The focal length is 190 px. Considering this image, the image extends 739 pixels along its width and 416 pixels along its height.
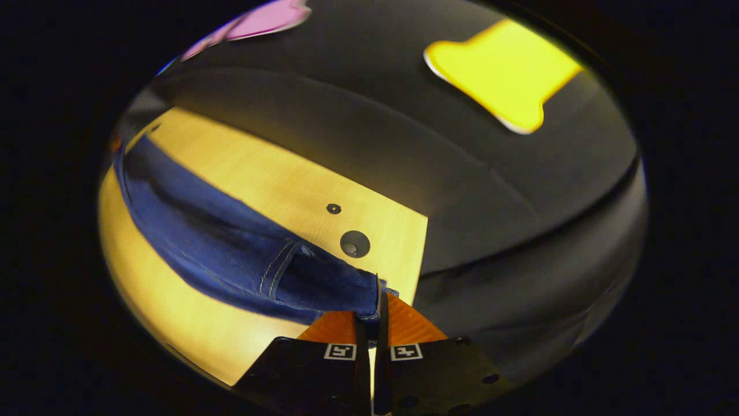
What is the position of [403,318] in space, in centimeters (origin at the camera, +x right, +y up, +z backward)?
(2.0, -7.1, -9.2)

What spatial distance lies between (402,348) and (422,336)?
0.057 feet

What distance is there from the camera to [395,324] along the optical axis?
8.5cm

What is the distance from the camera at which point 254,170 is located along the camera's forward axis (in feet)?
0.990

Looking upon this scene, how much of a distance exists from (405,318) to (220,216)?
0.297 meters

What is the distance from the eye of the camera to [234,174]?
11.17 inches

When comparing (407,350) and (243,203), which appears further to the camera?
(243,203)

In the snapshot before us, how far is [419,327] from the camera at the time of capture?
0.079 metres

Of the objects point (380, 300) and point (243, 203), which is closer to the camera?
point (380, 300)

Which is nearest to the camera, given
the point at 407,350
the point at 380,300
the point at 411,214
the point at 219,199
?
the point at 407,350

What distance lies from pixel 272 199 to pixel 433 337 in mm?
322

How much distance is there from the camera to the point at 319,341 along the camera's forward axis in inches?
2.63

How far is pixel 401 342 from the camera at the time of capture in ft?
0.217

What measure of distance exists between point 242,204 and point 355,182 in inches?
9.10

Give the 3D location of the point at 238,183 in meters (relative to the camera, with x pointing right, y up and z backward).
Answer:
(-0.249, 0.062, -0.280)

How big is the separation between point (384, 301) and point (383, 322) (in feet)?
0.090

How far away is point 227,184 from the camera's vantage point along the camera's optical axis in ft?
0.894

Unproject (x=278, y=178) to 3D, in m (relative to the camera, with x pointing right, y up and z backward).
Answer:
(-0.178, 0.074, -0.319)

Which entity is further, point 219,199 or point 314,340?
point 219,199

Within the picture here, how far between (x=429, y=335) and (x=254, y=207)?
31.6cm

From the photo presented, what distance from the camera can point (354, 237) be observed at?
1.081 feet

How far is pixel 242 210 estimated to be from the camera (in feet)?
0.829

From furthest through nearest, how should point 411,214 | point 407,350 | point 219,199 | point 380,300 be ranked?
point 411,214 > point 219,199 > point 380,300 > point 407,350
